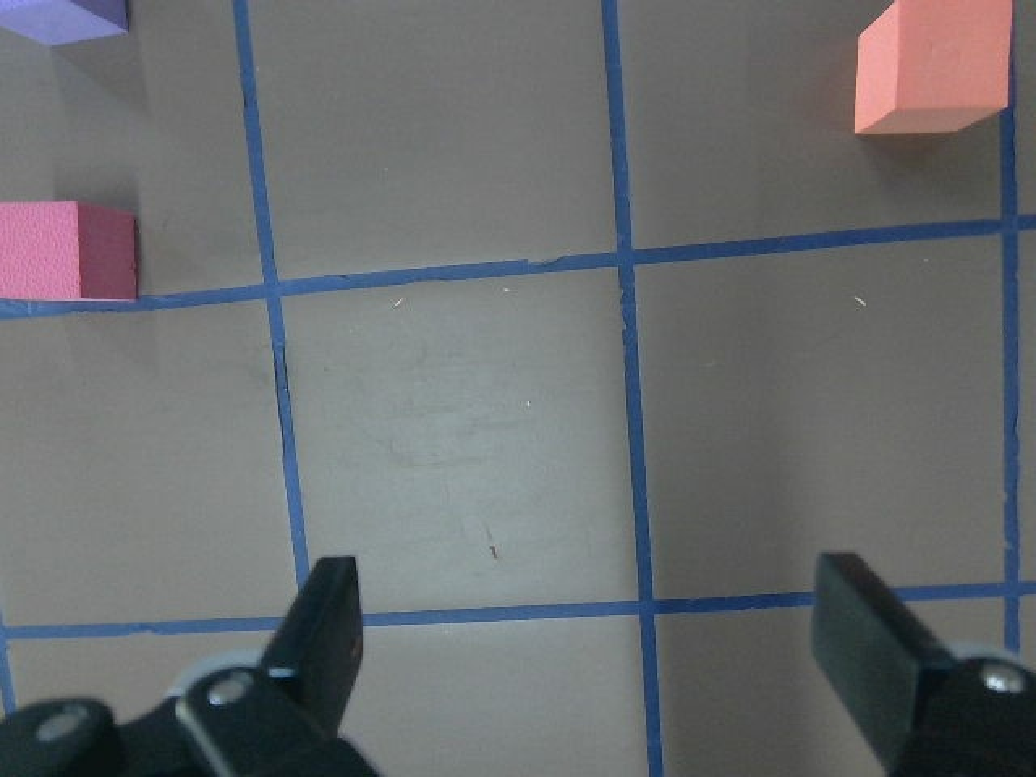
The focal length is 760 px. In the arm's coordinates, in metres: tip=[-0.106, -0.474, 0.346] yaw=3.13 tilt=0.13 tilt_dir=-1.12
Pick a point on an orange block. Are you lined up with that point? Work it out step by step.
Orange block: pixel (933, 65)
Where the gripper would land: (591, 396)
Gap right in the picture ~ 0.187 m
Gap up in the picture ~ 0.186 m
Picture right, in the arm's axes = (cos(yaw), sin(yaw)) = (cos(3.13), sin(3.13)) = (-1.000, 0.012)
Picture up, in the arm's axes = (-sin(yaw), cos(yaw)) = (-0.012, -1.000)
Move = gap right * picture right + gap up * picture up = 0.187 * (-1.000, 0.012) + 0.186 * (-0.012, -1.000) = (-0.189, -0.184) m
New position = tip + move = (-0.106, -0.474) + (-0.189, -0.184) = (-0.295, -0.658) m
Length of the move = sqrt((-0.189)**2 + (-0.184)**2) = 0.264 m
Lined up (within 0.02 m)? 0.264 >= 0.02, so no
